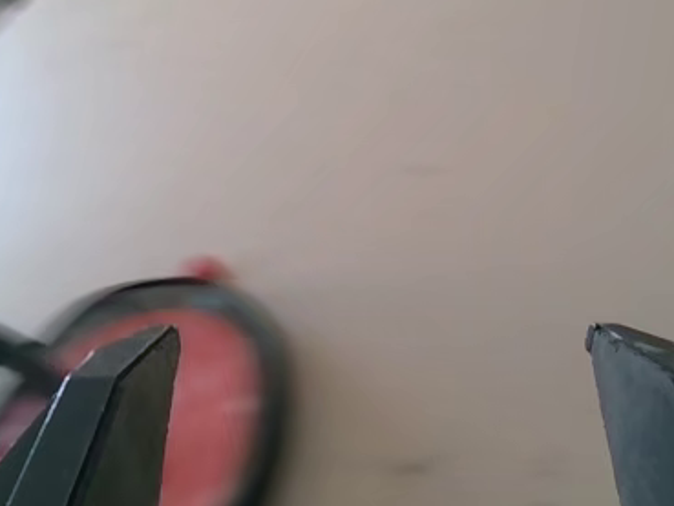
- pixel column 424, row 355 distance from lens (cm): 30.5
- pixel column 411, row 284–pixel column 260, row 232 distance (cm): 10.9
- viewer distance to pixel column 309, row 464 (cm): 28.9
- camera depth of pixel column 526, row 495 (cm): 24.7
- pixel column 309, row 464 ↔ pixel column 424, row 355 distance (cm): 6.7
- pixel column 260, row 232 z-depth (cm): 40.8
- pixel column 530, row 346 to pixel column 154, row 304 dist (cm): 19.8
